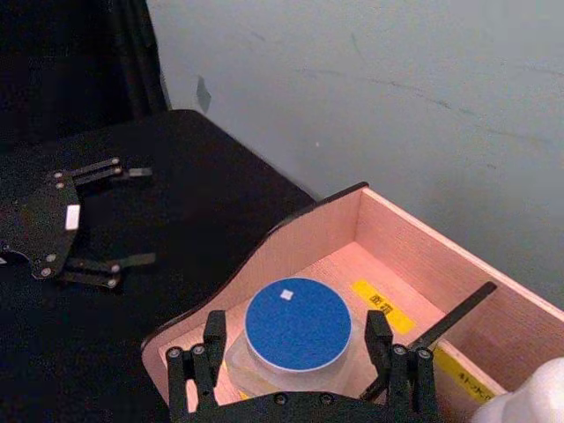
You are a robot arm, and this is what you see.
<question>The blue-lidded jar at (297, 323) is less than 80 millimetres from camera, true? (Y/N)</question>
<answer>N</answer>
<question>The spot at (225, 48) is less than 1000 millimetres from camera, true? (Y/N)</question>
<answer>Y</answer>
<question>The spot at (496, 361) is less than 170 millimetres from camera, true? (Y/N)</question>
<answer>N</answer>
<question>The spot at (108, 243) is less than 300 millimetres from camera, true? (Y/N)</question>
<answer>N</answer>
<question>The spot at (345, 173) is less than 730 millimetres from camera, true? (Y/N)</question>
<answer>Y</answer>
